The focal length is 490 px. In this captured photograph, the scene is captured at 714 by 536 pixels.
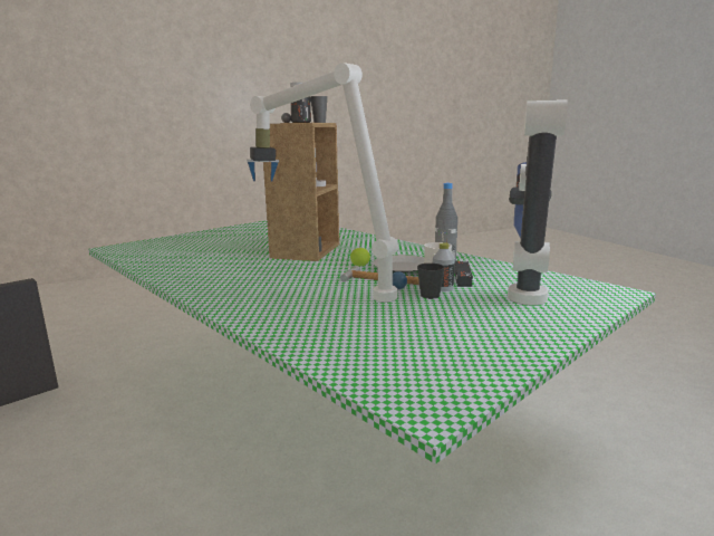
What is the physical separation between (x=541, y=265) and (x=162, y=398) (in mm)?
1613

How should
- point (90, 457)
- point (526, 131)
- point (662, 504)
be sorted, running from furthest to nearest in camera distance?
point (90, 457) → point (662, 504) → point (526, 131)

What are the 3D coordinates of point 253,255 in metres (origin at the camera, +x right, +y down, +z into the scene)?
(-0.415, -0.052, 1.948)

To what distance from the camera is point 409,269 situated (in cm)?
170.6

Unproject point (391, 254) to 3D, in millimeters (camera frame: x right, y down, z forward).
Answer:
(97, -40, 1382)

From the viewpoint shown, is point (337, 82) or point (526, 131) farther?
point (337, 82)

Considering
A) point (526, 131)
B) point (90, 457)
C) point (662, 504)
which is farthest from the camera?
point (90, 457)

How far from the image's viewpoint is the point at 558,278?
5.238ft

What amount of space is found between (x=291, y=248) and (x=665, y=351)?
1924 mm

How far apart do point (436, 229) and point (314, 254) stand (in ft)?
1.561

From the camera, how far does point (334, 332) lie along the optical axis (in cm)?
120.7

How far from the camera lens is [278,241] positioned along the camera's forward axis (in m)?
1.865

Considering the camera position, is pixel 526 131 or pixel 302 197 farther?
pixel 302 197

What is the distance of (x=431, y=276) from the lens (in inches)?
54.98

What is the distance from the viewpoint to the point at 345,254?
1.944 metres

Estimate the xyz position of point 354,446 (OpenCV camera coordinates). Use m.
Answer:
(-0.010, 0.633, 1.727)

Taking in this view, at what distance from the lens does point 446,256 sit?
1465mm

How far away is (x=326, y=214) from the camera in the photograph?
2.061m

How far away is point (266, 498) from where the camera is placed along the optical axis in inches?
58.61

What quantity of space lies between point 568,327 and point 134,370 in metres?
1.946

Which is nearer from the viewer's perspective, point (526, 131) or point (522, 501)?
point (526, 131)

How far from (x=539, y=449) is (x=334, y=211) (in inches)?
46.94

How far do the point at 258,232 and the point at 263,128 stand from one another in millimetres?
888
